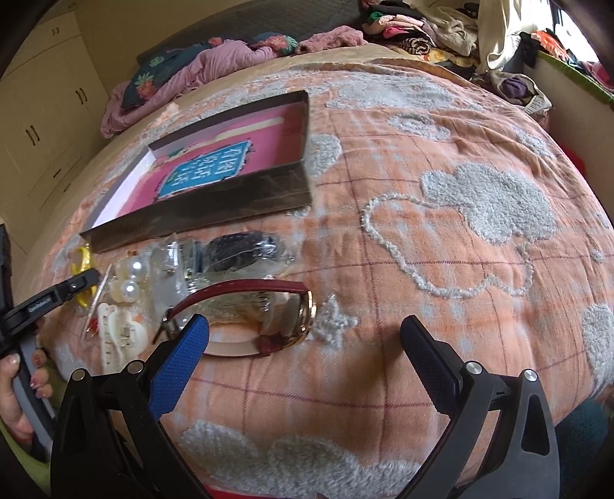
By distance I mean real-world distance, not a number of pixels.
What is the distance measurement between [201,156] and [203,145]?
45 millimetres

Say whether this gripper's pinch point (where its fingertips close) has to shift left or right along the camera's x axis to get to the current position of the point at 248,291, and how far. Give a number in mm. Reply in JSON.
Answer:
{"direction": "left", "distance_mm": 35}

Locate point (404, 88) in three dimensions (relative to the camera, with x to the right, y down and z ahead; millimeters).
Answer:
(187, -306, 335)

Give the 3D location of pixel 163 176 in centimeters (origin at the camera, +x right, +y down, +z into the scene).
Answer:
(-20.6, -11.0, 28.6)

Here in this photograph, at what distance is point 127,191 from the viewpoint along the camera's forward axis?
293mm

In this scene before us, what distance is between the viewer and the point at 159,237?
0.690 ft

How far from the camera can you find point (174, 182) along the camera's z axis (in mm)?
260

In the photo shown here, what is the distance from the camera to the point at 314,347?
12.1cm

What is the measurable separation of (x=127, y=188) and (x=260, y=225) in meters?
0.284

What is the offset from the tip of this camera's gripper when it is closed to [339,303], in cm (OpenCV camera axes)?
(1.9, -0.7, 0.3)

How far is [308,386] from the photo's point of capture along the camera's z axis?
11.0 centimetres

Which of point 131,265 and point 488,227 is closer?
point 488,227

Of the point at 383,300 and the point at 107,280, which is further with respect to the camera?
the point at 107,280

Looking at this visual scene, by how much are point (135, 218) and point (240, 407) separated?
0.190 metres

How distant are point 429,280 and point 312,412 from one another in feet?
0.323

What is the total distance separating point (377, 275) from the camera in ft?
0.442

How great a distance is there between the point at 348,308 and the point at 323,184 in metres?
0.112

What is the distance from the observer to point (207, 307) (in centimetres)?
14.3

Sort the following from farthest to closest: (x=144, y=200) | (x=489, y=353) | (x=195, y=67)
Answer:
(x=195, y=67) > (x=144, y=200) > (x=489, y=353)

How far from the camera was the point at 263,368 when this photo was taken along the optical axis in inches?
4.78

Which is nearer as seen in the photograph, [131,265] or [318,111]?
[131,265]

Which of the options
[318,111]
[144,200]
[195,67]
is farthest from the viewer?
[195,67]

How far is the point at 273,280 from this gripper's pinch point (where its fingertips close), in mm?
28

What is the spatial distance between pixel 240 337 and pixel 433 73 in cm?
66.5

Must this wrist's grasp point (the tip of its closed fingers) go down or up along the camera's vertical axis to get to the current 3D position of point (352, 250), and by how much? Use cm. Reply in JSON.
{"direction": "up", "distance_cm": 3.8}

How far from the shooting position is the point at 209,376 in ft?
0.407

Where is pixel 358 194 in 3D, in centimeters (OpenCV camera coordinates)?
(4.2, -4.6, 18.0)
